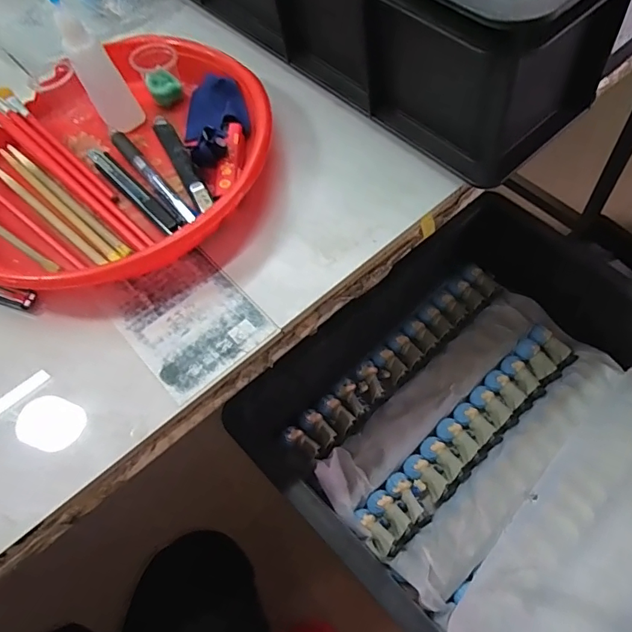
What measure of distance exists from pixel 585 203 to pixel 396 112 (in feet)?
2.758

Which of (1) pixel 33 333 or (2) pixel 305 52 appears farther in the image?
(2) pixel 305 52

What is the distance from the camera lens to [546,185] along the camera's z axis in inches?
40.93

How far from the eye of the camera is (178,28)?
0.541 meters

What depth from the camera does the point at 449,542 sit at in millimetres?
418

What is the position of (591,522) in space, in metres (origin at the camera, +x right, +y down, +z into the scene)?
(0.273, 0.205, 0.404)

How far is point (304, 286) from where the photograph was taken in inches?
13.16

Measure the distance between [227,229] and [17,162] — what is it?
195 millimetres

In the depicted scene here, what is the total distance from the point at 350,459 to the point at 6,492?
0.989 feet

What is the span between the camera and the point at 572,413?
1.531 feet

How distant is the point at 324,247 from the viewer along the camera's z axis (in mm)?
351

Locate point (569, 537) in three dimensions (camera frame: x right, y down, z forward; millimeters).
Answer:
(250, 218, 404)

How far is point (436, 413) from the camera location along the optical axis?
497mm

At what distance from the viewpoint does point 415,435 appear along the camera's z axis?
49.0 centimetres

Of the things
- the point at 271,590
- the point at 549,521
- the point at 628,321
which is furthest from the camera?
the point at 271,590

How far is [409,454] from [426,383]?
8.5cm

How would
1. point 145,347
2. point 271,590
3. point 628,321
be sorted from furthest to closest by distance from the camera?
1. point 271,590
2. point 628,321
3. point 145,347

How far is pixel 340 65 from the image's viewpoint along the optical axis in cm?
39.7

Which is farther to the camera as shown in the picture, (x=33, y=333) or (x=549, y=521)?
(x=549, y=521)

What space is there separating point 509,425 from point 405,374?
133 mm

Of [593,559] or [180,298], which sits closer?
[180,298]

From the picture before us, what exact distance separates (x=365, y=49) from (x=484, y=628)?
0.483 metres

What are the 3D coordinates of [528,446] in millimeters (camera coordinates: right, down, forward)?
(231, 142, 459)
